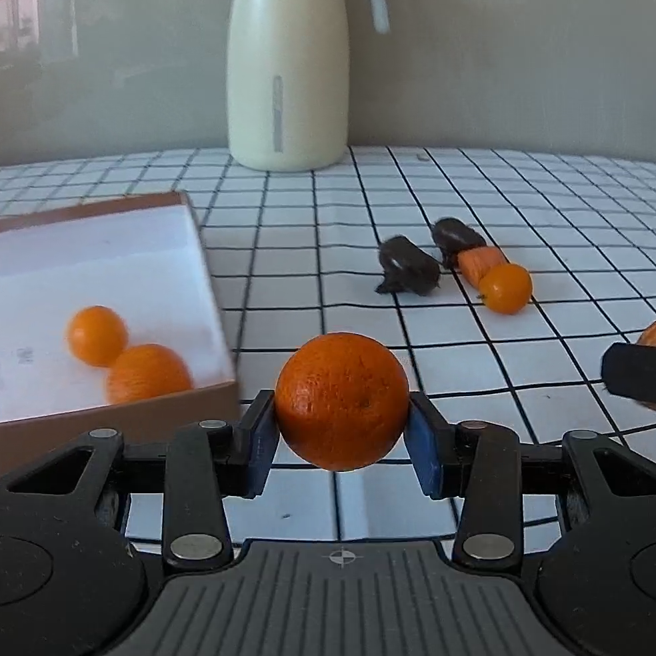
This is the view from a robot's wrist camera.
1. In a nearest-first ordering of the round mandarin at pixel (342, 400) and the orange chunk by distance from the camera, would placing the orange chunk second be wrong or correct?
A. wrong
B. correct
B.
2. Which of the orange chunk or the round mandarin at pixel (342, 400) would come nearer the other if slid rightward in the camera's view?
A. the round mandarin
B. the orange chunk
A.
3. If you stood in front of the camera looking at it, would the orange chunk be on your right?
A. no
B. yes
A.
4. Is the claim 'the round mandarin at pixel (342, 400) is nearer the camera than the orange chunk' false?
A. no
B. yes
A.
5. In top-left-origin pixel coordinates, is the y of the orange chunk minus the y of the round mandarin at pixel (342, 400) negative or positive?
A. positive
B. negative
B.
